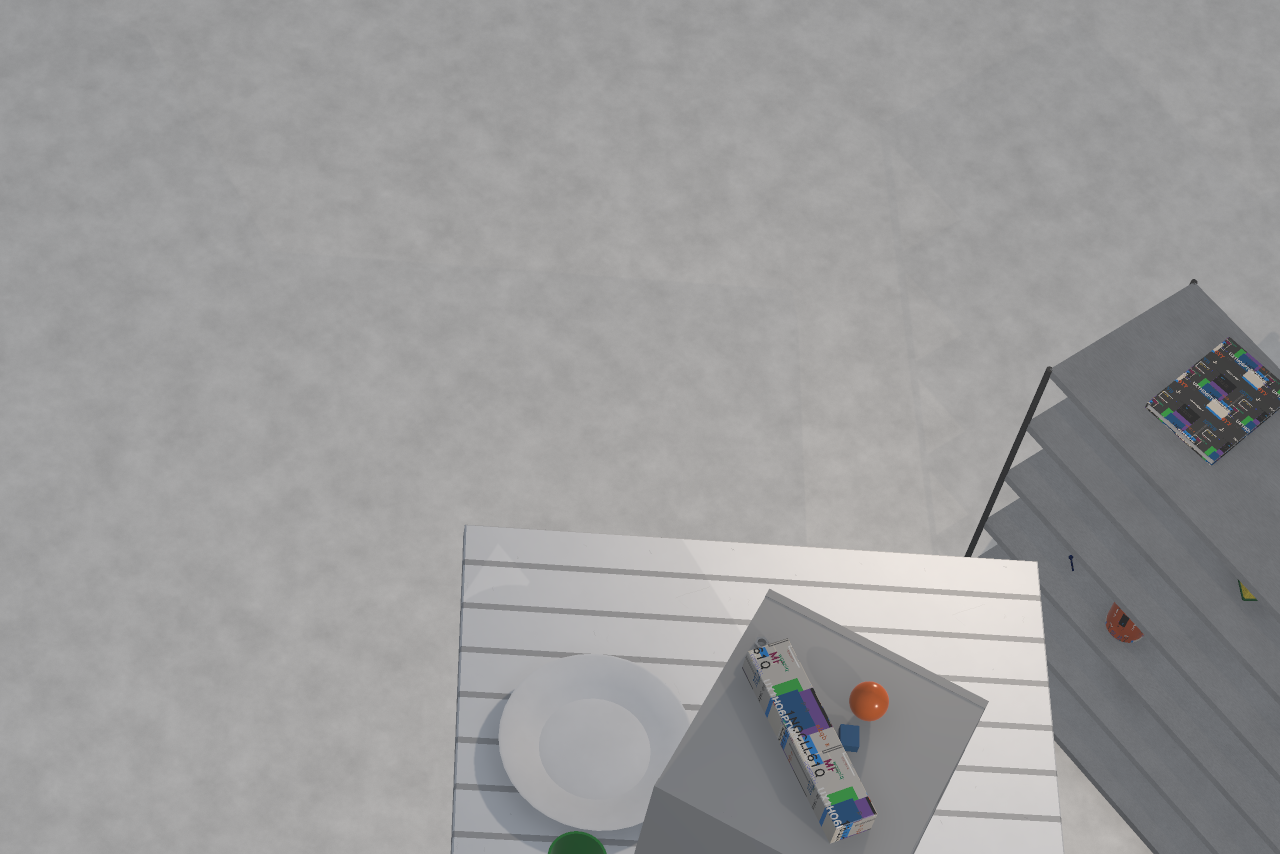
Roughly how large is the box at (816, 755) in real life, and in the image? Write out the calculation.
Physical size ~ 21.1 cm
Edges: (762, 646), (855, 833)
Size in the image = sqrt((855 - 762)**2 + (833 - 646)**2) = 209 px
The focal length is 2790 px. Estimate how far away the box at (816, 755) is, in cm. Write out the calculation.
Depth = focal length * physical size / size in the image = 2790 * 21.1 / 209 = 281.7 cm
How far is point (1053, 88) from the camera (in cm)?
497.2
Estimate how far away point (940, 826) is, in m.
3.23
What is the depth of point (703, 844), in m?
2.76
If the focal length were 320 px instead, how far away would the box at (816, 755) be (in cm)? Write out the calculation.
Depth = focal length * physical size / size in the image = 320 * 21.1 / 209 = 32.3 cm
